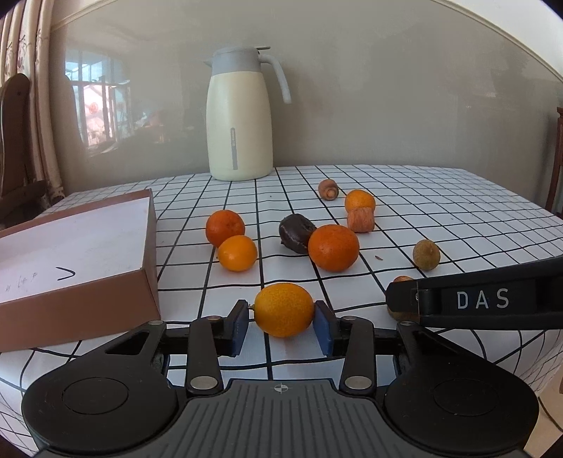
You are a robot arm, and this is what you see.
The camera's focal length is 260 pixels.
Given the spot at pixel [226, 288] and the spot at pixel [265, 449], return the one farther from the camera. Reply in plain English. It's the spot at pixel [226, 288].
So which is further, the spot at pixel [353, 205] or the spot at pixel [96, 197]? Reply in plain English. The spot at pixel [96, 197] lies farther out.
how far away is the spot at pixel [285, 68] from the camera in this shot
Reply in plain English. Approximately 51.9 cm.
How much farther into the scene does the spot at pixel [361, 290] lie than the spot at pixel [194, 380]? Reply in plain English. Depth difference is 13.7 cm.
